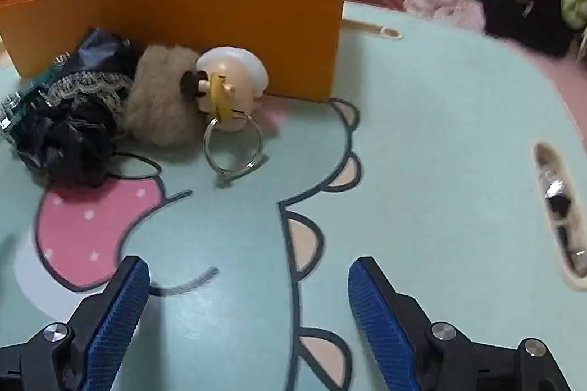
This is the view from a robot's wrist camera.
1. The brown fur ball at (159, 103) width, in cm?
3.4 cm
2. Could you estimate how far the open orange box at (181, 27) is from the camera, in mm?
178 mm
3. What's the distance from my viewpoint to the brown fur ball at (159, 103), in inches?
6.3 in
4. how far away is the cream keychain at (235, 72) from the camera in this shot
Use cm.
15.5 cm
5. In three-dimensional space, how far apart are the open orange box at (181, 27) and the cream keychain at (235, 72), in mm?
51 mm
